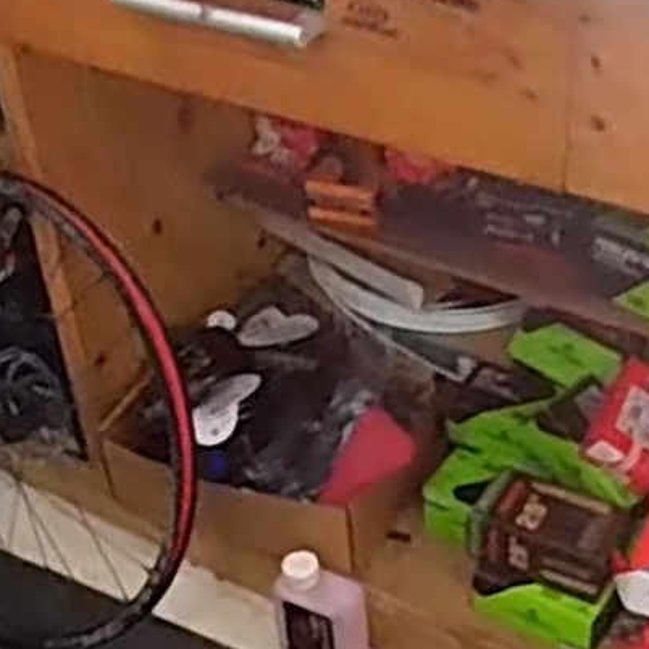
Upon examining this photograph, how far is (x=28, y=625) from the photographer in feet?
4.832

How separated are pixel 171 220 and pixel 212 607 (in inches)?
17.61

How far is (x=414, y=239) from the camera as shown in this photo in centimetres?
141.6

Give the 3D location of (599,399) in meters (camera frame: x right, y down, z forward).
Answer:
(0.280, 0.077, 1.287)

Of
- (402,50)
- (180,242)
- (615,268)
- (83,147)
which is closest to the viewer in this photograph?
(402,50)

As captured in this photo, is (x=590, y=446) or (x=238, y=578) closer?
(x=590, y=446)

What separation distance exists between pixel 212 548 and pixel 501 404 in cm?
39.0

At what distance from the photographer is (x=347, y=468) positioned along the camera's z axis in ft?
4.111

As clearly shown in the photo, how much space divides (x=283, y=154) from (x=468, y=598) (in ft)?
1.784

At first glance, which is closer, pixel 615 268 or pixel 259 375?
pixel 615 268

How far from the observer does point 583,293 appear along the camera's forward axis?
125.9 centimetres

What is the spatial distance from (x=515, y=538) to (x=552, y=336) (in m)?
0.269

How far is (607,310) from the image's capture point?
1256mm

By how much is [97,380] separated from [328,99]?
561 mm

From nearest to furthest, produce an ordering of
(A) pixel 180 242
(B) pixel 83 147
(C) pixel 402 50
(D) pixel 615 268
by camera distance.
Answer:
1. (C) pixel 402 50
2. (D) pixel 615 268
3. (B) pixel 83 147
4. (A) pixel 180 242

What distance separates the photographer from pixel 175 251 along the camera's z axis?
1.474 meters

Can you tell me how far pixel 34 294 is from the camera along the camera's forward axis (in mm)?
1399

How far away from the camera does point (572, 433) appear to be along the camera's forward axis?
1276 millimetres

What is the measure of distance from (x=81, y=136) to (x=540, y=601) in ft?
2.186

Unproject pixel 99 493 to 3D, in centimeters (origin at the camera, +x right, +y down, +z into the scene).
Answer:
(-25.4, 19.1, 143.0)

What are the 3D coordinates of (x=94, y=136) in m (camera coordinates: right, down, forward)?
(-0.241, -0.196, 1.354)

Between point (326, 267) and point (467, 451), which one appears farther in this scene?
point (326, 267)

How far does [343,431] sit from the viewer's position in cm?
125.4
